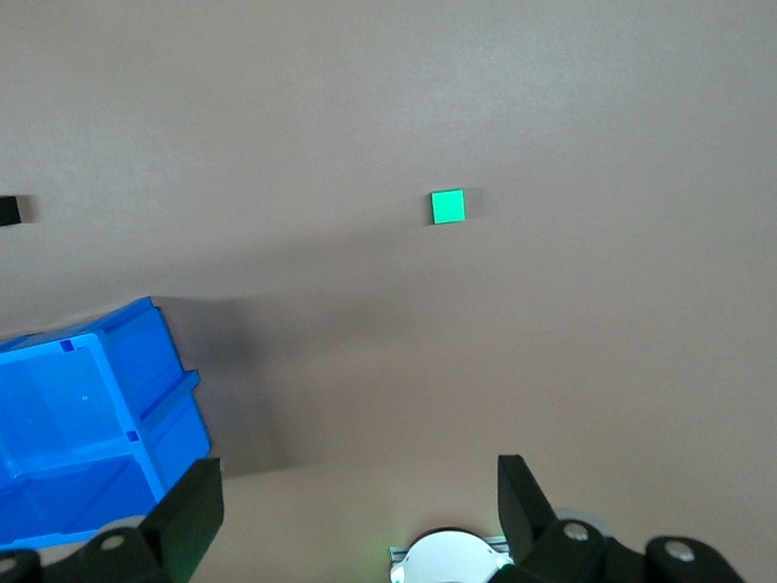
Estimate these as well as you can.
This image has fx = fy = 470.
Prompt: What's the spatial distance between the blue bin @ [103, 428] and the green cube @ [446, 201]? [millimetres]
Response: Around 585 mm, point to point.

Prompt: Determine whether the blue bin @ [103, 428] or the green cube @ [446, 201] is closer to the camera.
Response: The green cube is closest.

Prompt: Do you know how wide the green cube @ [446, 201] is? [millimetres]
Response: Roughly 36 mm.

